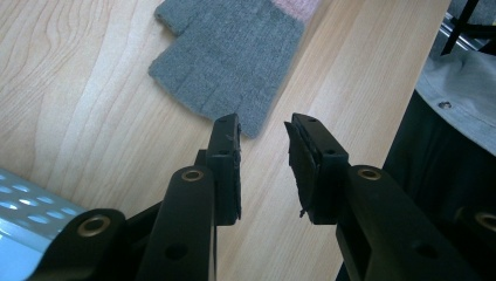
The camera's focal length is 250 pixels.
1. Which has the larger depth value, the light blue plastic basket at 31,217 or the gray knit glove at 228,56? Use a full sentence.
Seen from the camera, of the light blue plastic basket at 31,217 and the gray knit glove at 228,56 the further one is the gray knit glove.
